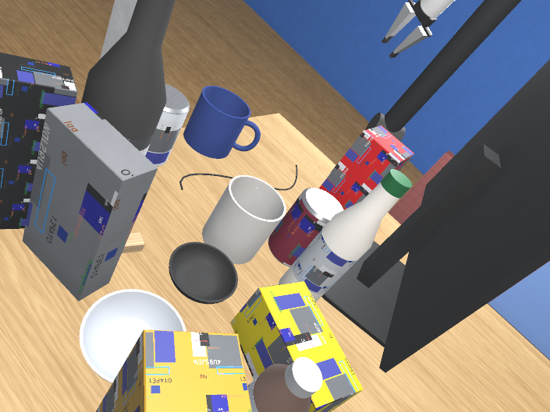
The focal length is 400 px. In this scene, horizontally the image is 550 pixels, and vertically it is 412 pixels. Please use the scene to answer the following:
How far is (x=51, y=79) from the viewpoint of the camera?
0.341m

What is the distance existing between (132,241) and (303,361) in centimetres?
25.8

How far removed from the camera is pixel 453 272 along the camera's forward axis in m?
0.414

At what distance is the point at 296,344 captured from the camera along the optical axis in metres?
0.413

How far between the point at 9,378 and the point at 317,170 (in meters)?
0.672

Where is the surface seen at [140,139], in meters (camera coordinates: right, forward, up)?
(-0.137, 0.404, 0.068)

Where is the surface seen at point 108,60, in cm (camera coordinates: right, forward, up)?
(-15.1, 36.1, 13.3)

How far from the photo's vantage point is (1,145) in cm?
35.3

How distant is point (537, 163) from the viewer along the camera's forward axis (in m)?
0.423

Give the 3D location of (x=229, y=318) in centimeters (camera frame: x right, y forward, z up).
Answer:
(-5.6, 49.2, -13.9)

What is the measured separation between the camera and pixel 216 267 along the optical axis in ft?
1.734

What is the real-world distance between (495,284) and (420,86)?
0.492m

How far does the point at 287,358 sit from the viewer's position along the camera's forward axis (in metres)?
0.405

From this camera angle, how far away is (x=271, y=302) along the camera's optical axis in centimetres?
43.7

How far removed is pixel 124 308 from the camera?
41.7 centimetres

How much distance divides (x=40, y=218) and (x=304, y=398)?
0.304 meters
